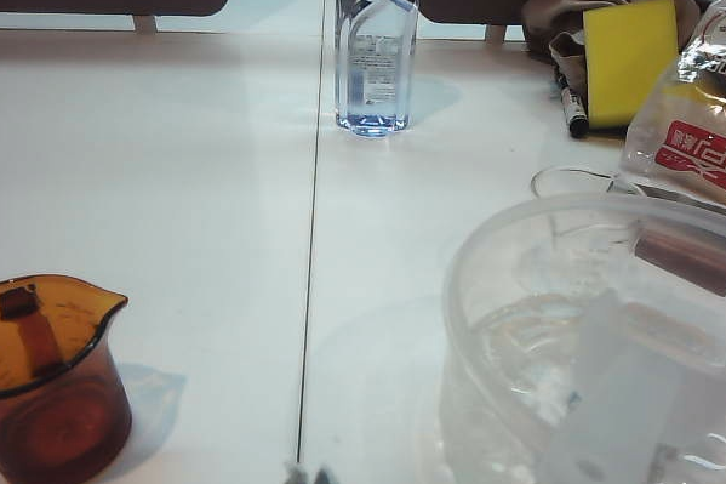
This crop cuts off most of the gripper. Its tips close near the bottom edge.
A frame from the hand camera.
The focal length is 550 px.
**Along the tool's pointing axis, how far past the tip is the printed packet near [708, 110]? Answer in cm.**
27.4 cm

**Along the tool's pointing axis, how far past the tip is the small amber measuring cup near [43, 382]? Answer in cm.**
6.1 cm

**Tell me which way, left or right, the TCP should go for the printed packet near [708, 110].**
Right

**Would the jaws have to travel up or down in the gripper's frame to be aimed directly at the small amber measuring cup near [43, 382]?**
Down

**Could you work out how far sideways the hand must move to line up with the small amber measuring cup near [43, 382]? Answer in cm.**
Left 9.0 cm

